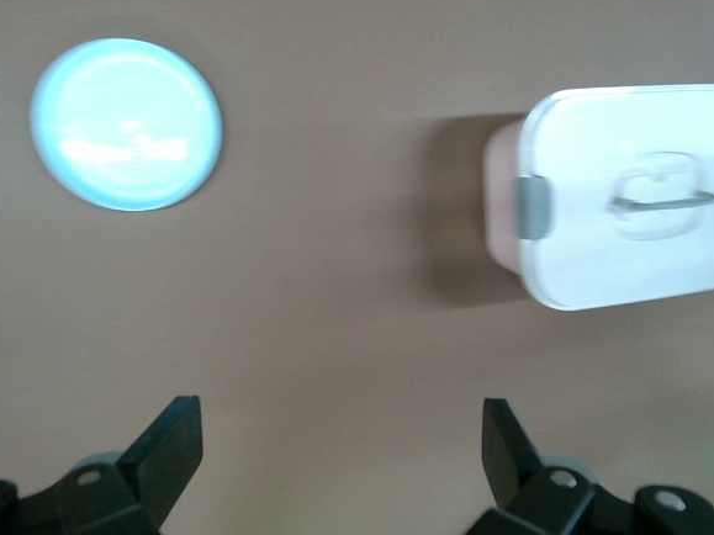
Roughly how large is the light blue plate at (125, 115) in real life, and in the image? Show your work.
Physical size ≈ 18.5 cm
Edges: (126, 40), (126, 210)
Apparent size = 210 − 40 = 170 px
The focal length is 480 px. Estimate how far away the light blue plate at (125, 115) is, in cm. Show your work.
Distance from the camera = focal length × physical size ÷ apparent size = 480 × 18.5 ÷ 170 = 52.2 cm
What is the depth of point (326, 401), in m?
0.636
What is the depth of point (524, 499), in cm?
9.8
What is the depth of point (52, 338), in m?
0.548
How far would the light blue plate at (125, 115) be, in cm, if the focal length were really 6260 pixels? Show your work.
Distance from the camera = focal length × physical size ÷ apparent size = 6260 × 18.5 ÷ 170 = 681.2 cm
